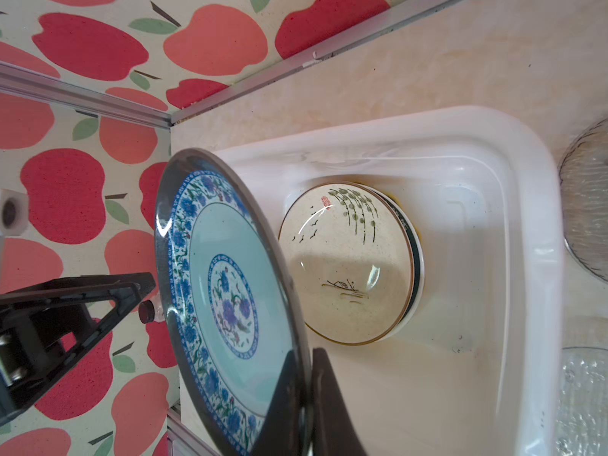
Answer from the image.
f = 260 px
What's the range from the camera to the spot at 189,195? In cm, please.
13.9
Are the camera and the spot at 478,84 separated by more than 60 cm? True or false?
false
From where this photo was taken, how far away is the spot at 382,265? In cm, please.
29.1
